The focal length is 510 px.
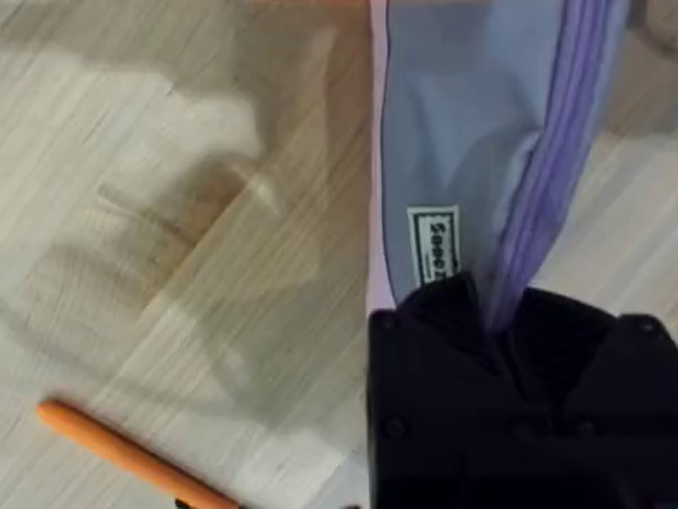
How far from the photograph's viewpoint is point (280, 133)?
0.770ft

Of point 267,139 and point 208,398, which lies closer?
point 267,139

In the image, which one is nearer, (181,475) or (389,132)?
(389,132)

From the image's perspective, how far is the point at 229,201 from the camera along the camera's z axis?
0.24 metres

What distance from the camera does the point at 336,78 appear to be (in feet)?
0.77

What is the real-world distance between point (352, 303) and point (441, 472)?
6.19 inches

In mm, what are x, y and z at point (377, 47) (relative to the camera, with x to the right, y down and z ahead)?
(17, -92, 230)

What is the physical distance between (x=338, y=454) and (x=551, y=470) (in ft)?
0.65

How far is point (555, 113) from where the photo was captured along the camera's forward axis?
0.16 meters

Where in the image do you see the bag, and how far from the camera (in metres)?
[476, 129], 0.178 metres

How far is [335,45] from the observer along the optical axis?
0.757 ft

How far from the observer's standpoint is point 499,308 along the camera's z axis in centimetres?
16.8

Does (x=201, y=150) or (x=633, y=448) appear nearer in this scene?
(x=633, y=448)

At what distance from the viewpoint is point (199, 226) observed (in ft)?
0.78

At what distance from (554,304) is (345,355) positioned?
0.433ft

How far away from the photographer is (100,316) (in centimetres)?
23.8

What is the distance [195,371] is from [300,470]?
83 mm

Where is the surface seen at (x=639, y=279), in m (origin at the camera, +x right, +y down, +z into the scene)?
(0.180, 0.015, 0.302)
